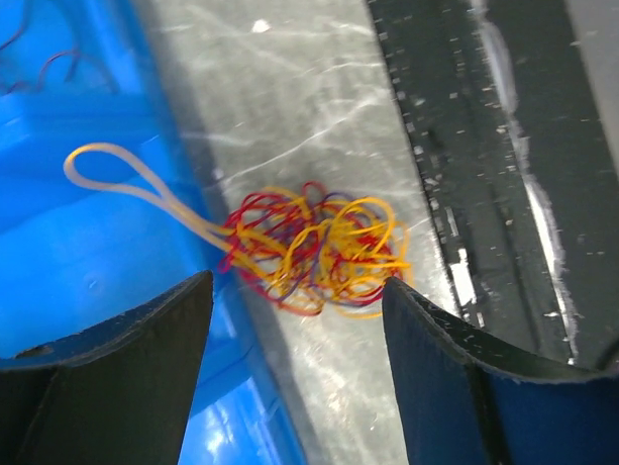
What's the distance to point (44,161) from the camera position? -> 20.9 centimetres
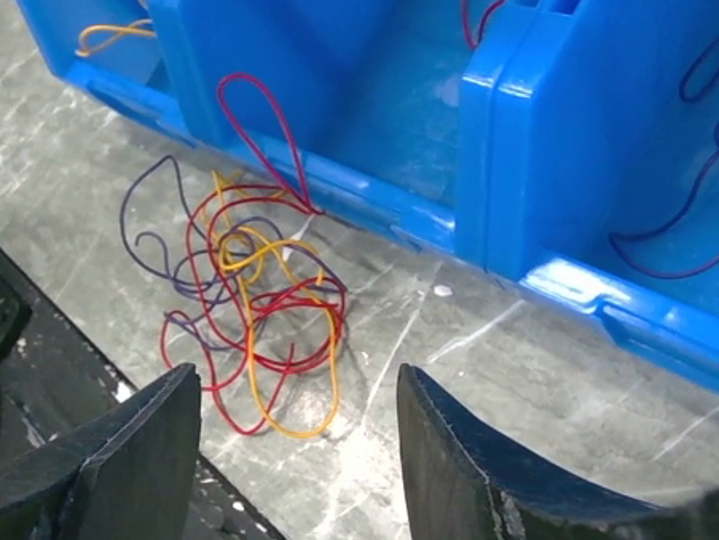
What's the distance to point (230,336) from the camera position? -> 32.7 centimetres
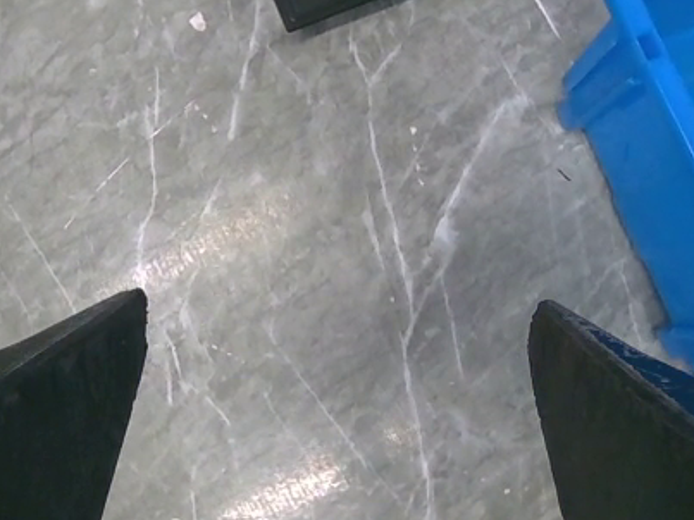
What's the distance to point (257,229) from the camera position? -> 37.6 centimetres
